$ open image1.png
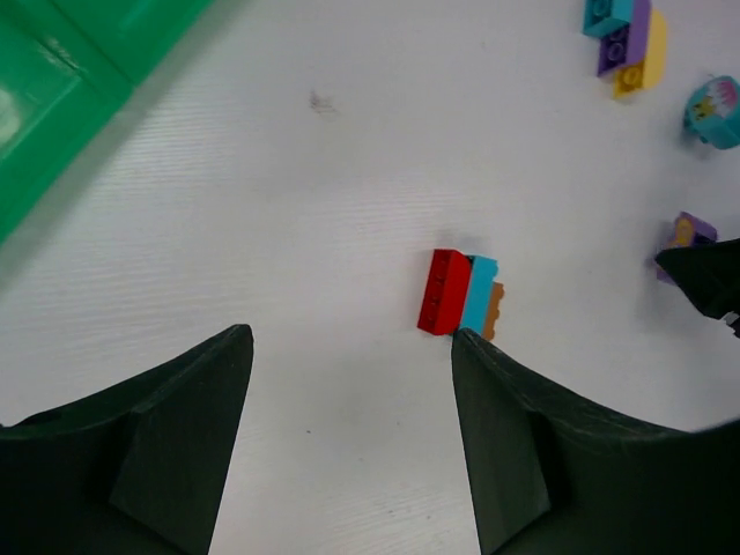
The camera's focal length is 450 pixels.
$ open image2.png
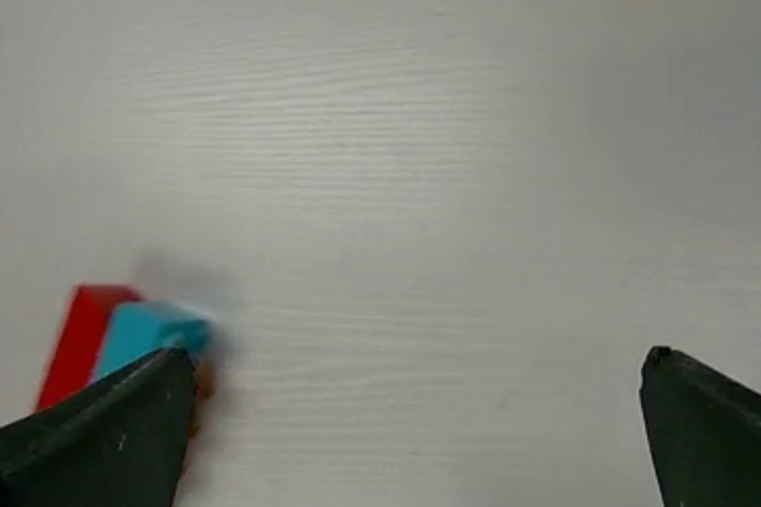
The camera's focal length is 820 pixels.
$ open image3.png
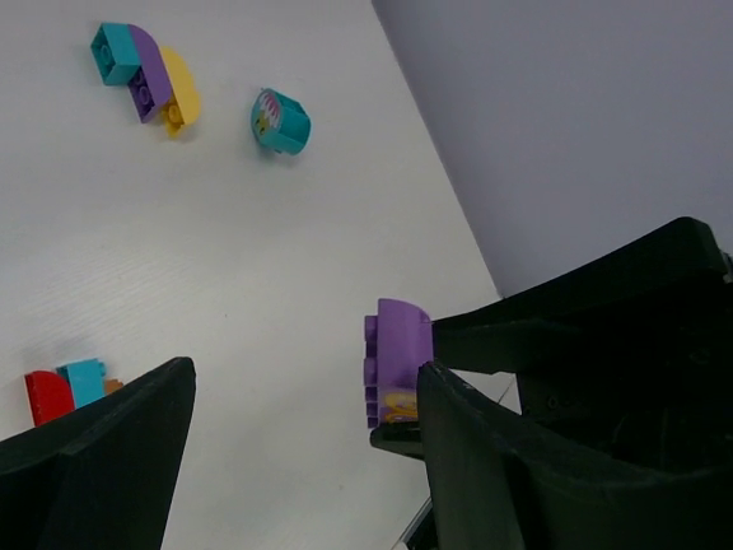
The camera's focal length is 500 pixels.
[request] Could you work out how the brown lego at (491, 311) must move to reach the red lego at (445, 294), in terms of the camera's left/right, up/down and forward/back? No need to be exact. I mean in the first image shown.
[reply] left: 4 cm, up: 1 cm and back: 1 cm
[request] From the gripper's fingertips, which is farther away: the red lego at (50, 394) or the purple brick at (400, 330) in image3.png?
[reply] the red lego
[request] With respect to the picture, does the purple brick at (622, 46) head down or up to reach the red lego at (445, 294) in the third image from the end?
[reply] down
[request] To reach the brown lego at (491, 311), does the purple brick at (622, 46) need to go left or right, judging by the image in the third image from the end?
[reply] left
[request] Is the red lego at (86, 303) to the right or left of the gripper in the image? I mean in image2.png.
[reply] left
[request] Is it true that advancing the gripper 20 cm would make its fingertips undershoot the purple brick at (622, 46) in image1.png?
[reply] yes
